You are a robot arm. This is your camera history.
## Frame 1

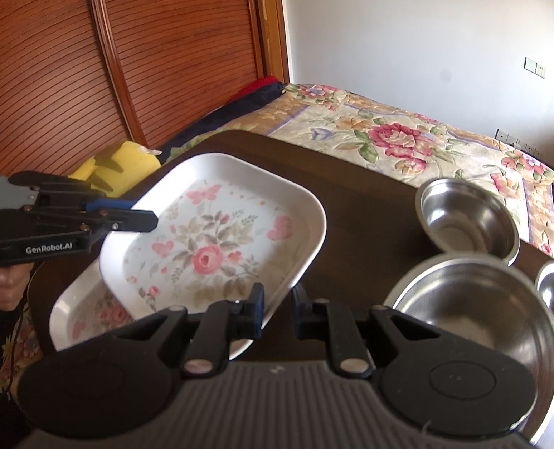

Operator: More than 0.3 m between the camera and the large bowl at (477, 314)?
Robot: No.
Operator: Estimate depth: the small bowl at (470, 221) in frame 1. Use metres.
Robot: 0.259 m.
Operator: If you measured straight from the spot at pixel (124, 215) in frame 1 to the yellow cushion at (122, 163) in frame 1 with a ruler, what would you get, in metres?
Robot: 0.563 m.
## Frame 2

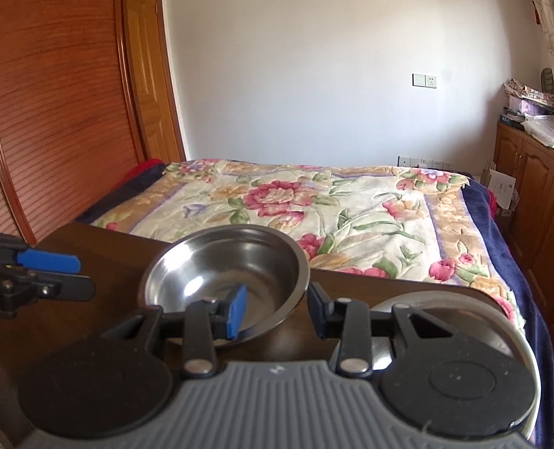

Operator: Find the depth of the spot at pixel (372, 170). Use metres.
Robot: 1.135 m.
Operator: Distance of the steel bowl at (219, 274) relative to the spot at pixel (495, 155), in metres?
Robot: 2.110 m.
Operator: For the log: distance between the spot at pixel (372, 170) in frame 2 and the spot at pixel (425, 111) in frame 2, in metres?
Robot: 0.889 m.
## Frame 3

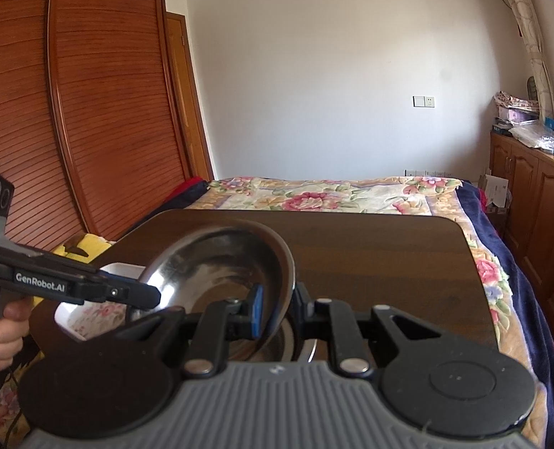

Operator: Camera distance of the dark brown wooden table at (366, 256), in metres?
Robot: 0.361 m.
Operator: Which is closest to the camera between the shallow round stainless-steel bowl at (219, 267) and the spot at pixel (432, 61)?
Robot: The shallow round stainless-steel bowl at (219, 267).
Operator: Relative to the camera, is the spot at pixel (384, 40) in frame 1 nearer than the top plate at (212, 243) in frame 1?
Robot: No.
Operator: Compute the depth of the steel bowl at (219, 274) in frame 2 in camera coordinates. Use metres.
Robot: 0.205 m.
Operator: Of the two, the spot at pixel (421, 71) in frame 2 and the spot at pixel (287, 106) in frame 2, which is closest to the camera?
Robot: The spot at pixel (421, 71) in frame 2.
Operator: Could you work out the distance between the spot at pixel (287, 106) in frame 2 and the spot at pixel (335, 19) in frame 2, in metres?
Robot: 0.767 m.
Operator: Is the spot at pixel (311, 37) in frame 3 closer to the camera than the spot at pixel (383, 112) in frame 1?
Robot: No.
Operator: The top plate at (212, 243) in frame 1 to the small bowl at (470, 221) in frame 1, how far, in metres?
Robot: 0.291 m.
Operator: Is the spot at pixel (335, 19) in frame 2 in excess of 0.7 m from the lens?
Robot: Yes.
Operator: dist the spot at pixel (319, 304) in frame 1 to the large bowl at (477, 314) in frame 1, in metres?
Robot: 0.205 m.
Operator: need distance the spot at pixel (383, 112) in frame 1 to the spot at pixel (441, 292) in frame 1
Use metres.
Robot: 1.165 m.
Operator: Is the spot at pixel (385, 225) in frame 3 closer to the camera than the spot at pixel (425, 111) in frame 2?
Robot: Yes.
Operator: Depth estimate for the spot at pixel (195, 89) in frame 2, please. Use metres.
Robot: 1.980 m.
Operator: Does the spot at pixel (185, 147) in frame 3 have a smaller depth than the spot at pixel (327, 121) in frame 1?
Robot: No.
